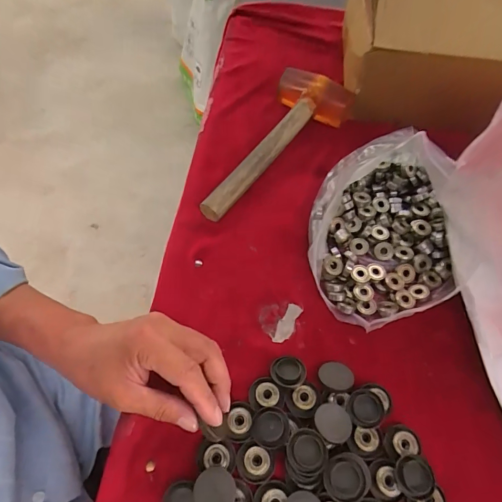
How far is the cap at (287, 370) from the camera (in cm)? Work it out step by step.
Opposite edges: (269, 372), (306, 372)
Real size parallel to the image plane ~ 3.5 cm
Apparent size = 306 - 269 = 37 px
Focal length ~ 370 px
Depth = focal length * real size / apparent size = 370 * 3.5 / 37 = 35.0 cm
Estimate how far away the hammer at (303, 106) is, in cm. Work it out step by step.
Opposite edges: (312, 72), (217, 221)
Real size parallel to the image plane ~ 23.5 cm
Apparent size = sqrt((312 - 217)**2 + (221 - 72)**2) = 177 px
Depth = focal length * real size / apparent size = 370 * 23.5 / 177 = 49.1 cm
